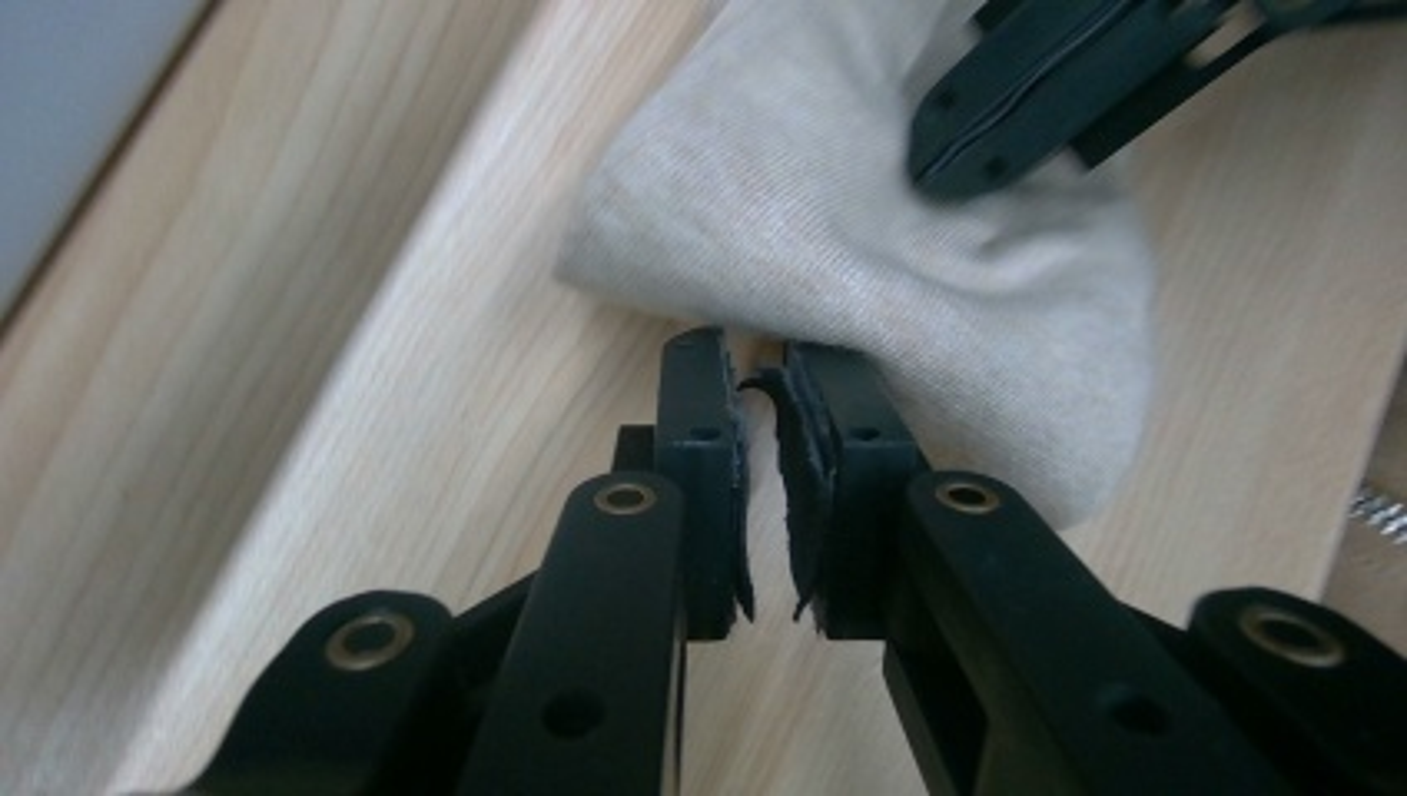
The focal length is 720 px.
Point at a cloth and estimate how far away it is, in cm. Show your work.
Position in the image: (864, 213)
Opposite edges: (659, 92), (1149, 337)
Size in the image = √((1149 − 659)² + (337 − 92)²) = 548 px
Actual size ≈ 6.8 cm
Depth = focal length × actual size ÷ size in the image = 720 × 6.8 ÷ 548 = 8.9 cm
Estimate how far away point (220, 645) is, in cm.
10.9
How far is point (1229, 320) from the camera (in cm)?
13.7
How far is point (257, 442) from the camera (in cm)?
11.2
